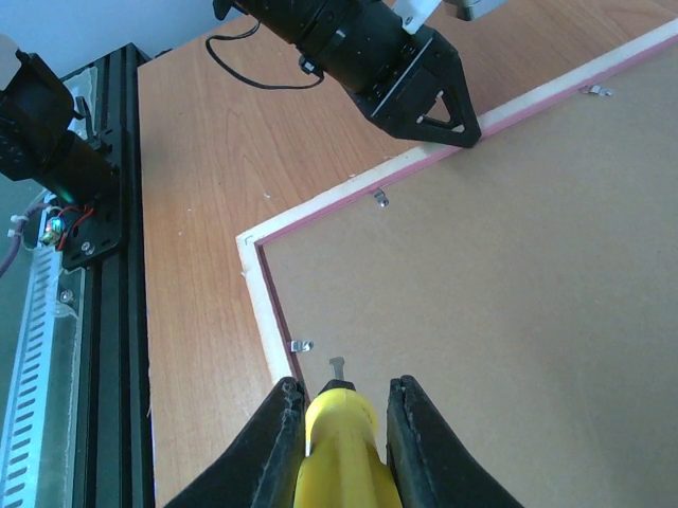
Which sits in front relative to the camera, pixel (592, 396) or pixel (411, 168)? Pixel (592, 396)
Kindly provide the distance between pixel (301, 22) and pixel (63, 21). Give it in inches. About 21.5 inches
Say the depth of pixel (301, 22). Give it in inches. About 9.6 inches
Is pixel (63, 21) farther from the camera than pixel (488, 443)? Yes
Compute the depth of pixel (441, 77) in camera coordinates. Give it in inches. About 10.5 inches
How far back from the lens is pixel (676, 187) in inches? About 10.7 inches
